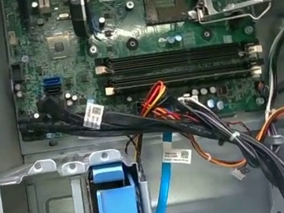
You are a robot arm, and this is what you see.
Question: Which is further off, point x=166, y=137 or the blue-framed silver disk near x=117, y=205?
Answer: Point x=166, y=137

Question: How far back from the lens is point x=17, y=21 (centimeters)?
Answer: 31.3 centimeters

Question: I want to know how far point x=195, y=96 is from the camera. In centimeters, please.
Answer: 30.8 centimeters

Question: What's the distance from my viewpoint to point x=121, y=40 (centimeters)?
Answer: 32.5 centimeters

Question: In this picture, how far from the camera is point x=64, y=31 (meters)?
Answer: 0.318 meters

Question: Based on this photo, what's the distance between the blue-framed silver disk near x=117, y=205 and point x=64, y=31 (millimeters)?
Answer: 200 millimeters

